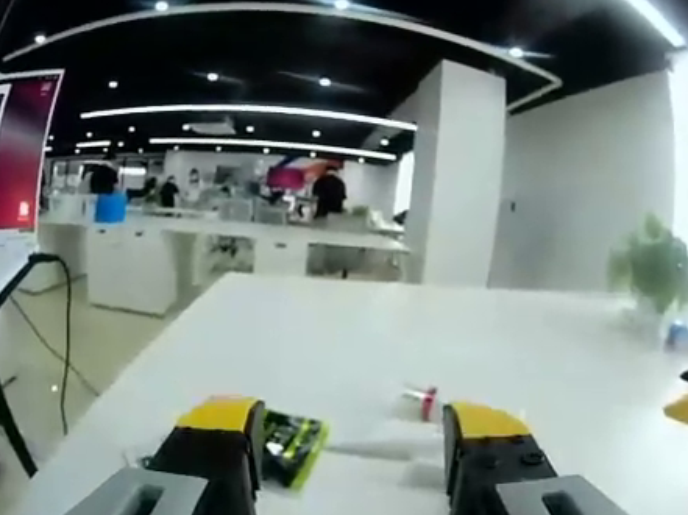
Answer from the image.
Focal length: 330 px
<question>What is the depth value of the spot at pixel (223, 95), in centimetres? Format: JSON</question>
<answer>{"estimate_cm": 444.7}</answer>
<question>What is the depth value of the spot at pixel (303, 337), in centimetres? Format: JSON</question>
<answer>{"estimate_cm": 63.0}</answer>
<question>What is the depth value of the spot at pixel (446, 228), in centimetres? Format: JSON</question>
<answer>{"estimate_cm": 277.9}</answer>
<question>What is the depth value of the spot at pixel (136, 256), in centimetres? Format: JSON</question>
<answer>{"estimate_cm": 232.4}</answer>
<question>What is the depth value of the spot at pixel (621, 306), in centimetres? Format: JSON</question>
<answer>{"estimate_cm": 101.1}</answer>
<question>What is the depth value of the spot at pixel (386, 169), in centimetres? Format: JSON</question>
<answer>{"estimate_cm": 517.0}</answer>
